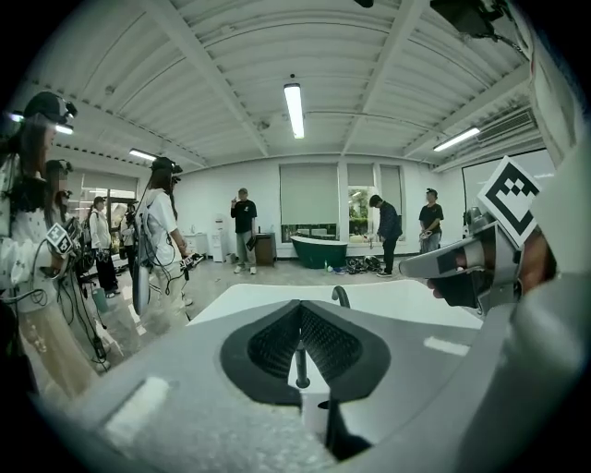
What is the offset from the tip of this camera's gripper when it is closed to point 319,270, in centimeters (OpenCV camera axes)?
(41.4, 68.7, 263.3)

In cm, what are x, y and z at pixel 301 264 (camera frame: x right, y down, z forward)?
(5.6, 70.5, 310.8)

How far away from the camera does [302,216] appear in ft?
11.545

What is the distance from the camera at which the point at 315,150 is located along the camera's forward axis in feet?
9.873

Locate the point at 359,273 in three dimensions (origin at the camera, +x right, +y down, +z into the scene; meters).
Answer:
(1.146, 0.764, 2.464)

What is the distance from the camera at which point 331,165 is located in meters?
3.371

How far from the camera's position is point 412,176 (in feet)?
10.425

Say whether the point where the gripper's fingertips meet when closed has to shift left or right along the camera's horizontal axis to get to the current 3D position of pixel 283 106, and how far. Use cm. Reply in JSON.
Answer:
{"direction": "left", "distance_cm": 23.7}

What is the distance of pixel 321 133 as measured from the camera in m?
2.480

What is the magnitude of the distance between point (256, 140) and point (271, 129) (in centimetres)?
37.2

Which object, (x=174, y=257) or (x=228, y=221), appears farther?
(x=228, y=221)

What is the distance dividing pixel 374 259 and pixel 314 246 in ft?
4.334

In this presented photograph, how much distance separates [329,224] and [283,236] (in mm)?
1223

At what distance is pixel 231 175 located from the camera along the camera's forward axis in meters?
3.343

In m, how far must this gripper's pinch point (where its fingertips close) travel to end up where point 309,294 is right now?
0.911

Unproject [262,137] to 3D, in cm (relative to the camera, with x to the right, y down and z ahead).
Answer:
(-75.7, -201.5, 252.8)

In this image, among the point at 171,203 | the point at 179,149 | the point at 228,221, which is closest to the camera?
the point at 171,203

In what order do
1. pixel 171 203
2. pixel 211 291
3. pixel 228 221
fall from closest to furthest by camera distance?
pixel 171 203 → pixel 211 291 → pixel 228 221

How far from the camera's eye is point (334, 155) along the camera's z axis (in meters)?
3.258

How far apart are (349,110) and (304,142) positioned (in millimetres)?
1315

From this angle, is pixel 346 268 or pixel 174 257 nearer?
pixel 174 257

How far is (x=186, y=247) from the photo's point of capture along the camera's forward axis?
1.011 m

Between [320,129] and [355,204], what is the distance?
2.007 meters

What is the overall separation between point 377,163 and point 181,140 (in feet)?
15.269

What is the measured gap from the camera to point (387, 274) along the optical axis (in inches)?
90.50

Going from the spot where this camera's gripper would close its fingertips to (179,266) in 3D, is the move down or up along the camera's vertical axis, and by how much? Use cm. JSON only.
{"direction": "down", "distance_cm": 20.8}

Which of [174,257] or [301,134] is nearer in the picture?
[174,257]
